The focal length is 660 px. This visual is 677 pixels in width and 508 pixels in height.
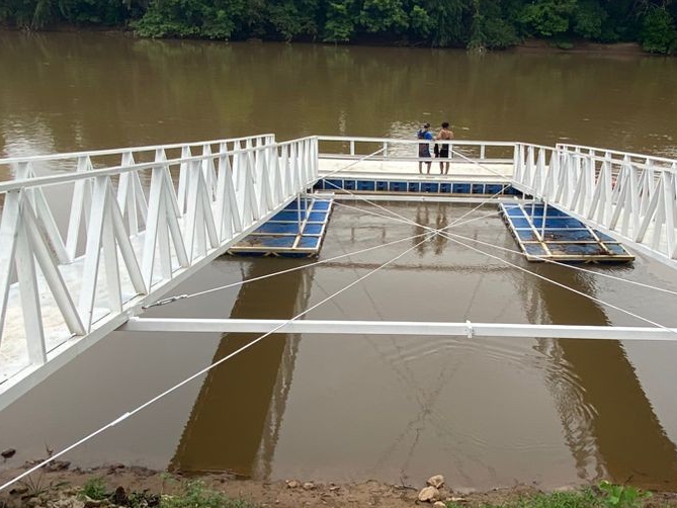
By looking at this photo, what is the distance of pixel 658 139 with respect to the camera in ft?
63.5

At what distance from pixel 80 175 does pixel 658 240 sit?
21.4ft

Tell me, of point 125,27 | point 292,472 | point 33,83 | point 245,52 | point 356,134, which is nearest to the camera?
point 292,472

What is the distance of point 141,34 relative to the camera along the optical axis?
47.1 m

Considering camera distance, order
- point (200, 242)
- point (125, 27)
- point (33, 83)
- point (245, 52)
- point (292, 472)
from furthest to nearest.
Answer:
point (125, 27) > point (245, 52) > point (33, 83) > point (200, 242) > point (292, 472)

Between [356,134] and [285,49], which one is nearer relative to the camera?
[356,134]

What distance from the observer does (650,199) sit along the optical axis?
8040mm

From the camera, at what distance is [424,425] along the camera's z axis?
6.46 m

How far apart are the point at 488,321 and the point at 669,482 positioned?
12.3ft

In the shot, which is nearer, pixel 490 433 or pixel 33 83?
pixel 490 433

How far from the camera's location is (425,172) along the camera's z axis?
15.0 m

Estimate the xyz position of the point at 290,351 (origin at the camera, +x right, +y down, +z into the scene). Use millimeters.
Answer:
(-516, 1211, 8047)

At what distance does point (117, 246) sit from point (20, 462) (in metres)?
2.20

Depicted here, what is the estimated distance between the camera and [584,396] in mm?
7006

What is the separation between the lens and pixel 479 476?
226 inches

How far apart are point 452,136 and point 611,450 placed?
1421 centimetres

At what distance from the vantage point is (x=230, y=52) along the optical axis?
137 feet

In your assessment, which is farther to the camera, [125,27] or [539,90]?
[125,27]

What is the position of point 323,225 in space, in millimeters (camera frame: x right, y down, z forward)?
(-179, -463, 12209)

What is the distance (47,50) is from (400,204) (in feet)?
107

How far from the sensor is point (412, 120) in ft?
75.3

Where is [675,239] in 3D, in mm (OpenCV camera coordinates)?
(3930, -159, 7273)

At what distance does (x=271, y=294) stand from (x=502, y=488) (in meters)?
5.28
